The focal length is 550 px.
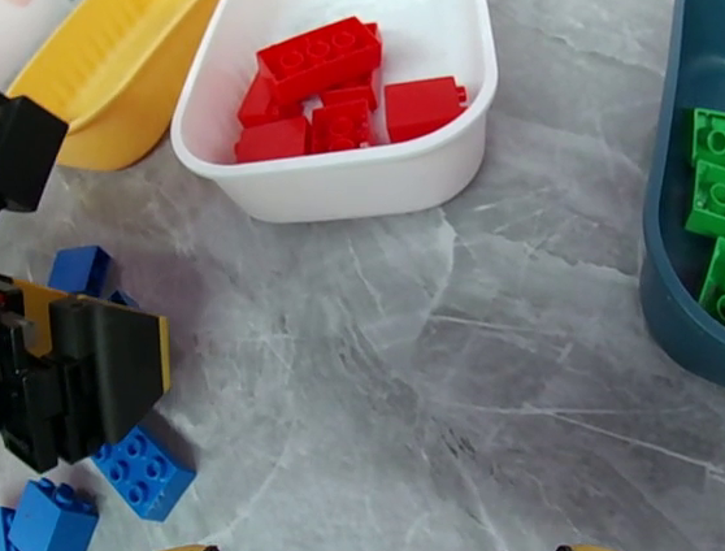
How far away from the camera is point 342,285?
0.27m

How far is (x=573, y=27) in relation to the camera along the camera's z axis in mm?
322

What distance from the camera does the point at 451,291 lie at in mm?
255

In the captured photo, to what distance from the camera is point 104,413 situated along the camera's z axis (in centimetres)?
20.1

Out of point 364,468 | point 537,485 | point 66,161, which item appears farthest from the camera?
point 66,161

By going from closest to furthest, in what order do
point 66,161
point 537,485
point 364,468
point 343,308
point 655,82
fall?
point 537,485
point 364,468
point 343,308
point 655,82
point 66,161

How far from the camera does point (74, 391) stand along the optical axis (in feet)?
0.62

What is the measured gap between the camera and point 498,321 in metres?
0.24

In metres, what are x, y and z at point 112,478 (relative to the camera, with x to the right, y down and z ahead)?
(-0.120, 0.094, 0.226)

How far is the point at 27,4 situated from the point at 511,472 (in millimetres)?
777

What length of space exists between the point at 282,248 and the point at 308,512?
0.446ft

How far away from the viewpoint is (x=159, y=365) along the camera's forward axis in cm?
22.7

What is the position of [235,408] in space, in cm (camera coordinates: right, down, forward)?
(-6.1, 6.3, 25.4)

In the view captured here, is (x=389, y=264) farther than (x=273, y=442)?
Yes

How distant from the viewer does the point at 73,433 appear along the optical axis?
188mm

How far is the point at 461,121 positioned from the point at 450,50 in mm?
139

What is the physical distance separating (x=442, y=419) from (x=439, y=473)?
24 millimetres

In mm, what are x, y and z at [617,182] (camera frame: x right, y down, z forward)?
(133, -50, 261)

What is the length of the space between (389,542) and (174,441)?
0.385 ft

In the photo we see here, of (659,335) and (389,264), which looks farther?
(389,264)

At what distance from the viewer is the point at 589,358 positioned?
0.23 meters

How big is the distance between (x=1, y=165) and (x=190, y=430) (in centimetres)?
15.4

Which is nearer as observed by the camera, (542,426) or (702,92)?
(542,426)
